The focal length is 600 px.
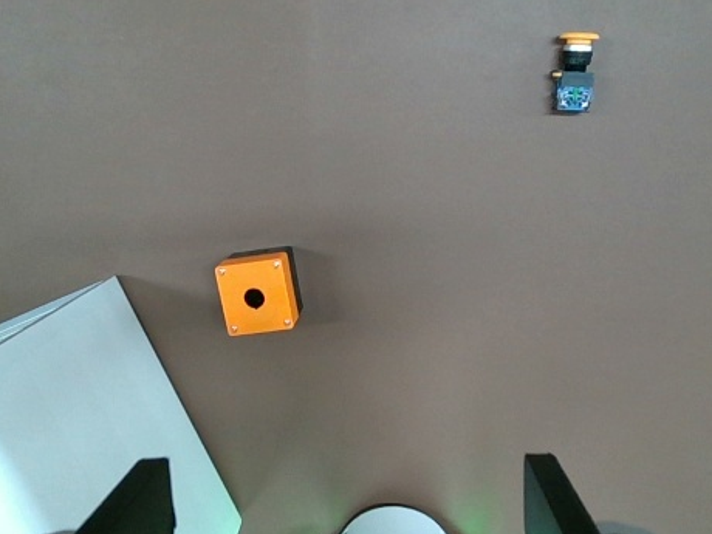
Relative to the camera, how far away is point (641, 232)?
0.644m

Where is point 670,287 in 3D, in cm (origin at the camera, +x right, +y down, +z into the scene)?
(35.5, 2.3, 65.6)

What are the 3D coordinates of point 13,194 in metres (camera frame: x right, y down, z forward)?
(-0.391, -0.084, 0.698)

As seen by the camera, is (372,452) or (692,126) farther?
(372,452)

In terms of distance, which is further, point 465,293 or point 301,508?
point 301,508

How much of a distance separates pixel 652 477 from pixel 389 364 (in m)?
0.354

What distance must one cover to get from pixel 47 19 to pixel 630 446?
2.693 feet

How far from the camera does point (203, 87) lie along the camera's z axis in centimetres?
64.6

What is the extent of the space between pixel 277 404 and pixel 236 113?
346 mm

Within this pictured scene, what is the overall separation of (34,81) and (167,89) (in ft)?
0.487

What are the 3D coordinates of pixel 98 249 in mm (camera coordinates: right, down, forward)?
(-297, -20, 706)

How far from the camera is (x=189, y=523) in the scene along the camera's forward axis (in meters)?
0.664

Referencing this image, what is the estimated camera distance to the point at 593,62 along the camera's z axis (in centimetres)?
60.2

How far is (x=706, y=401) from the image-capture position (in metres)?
0.688

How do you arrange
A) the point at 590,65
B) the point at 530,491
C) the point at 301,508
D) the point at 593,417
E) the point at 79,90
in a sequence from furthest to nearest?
the point at 301,508 > the point at 593,417 > the point at 79,90 > the point at 590,65 > the point at 530,491

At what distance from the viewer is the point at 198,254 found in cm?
69.6

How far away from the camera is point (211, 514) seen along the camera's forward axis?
714mm

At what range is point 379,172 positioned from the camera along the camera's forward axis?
2.142 ft

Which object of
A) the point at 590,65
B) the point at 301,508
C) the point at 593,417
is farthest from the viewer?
the point at 301,508

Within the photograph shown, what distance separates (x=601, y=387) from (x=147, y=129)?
0.596 meters

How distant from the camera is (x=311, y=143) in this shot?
0.651 metres

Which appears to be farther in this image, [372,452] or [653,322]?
[372,452]

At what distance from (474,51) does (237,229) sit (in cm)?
32.3
